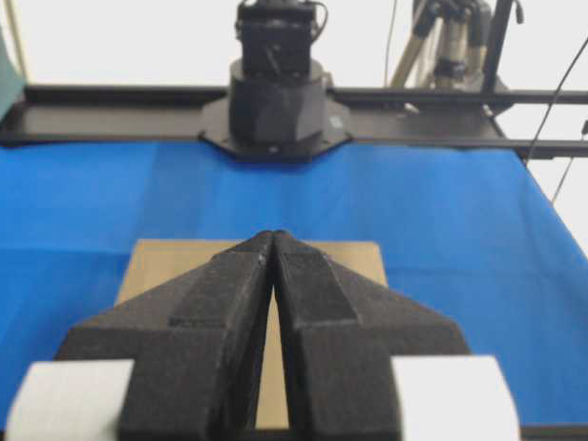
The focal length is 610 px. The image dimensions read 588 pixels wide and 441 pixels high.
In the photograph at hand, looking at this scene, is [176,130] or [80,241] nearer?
[80,241]

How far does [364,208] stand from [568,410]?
0.309 m

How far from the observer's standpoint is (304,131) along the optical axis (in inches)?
29.88

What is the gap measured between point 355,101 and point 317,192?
287 mm

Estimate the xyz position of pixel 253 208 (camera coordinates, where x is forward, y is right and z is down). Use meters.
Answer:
(0.678, -0.045, -0.013)

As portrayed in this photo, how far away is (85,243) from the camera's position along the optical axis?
61.2 cm

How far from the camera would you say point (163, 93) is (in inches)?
36.36

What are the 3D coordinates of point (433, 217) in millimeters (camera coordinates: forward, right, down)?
(675, 155, -4)

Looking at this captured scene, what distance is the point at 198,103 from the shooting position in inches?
36.45

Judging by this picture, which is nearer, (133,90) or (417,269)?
(417,269)

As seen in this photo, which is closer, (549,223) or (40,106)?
(549,223)

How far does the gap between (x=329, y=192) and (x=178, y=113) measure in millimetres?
300

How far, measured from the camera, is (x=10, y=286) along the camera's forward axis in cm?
55.2

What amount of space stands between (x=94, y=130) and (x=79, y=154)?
2.24 inches

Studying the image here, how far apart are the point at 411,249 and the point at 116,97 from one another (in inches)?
21.38

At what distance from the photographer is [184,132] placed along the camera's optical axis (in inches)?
32.76

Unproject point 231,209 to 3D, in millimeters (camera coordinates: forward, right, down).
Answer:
(674, -69, -12)

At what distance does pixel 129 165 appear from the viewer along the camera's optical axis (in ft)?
2.500

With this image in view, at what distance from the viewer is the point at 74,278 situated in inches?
22.21

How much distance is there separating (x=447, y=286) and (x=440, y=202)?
15.9 centimetres

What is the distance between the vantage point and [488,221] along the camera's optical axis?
669mm
